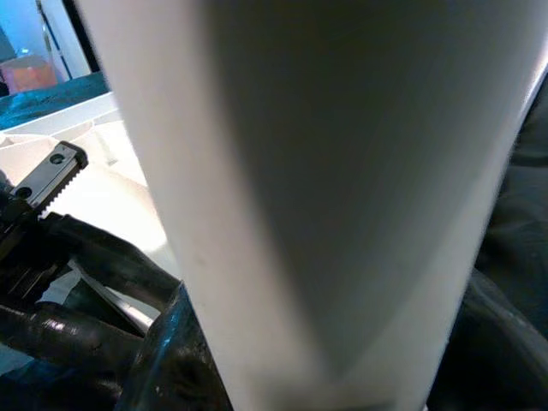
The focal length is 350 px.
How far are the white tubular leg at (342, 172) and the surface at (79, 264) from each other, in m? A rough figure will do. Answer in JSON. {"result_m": 0.13}
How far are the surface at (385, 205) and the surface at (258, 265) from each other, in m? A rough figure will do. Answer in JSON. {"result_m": 0.02}
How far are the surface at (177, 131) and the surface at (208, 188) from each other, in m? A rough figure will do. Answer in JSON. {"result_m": 0.01}
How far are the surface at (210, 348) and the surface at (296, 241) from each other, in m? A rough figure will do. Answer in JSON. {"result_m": 0.03}
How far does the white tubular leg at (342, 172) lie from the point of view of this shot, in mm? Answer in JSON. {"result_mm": 46}
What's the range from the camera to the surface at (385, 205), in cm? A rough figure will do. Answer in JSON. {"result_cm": 5}
